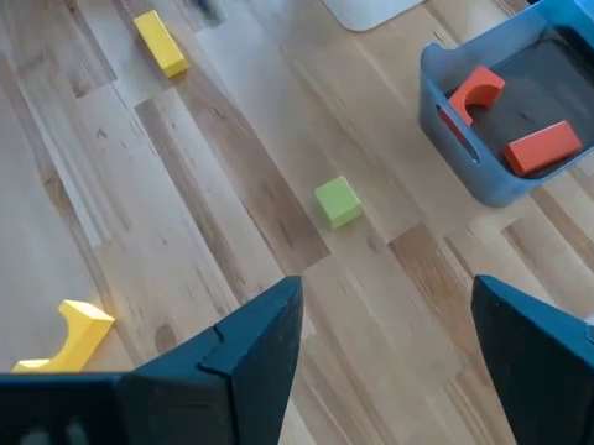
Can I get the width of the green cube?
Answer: 1.1 inches
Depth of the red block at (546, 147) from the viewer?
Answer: 14.2 inches
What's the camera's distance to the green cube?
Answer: 13.1 inches
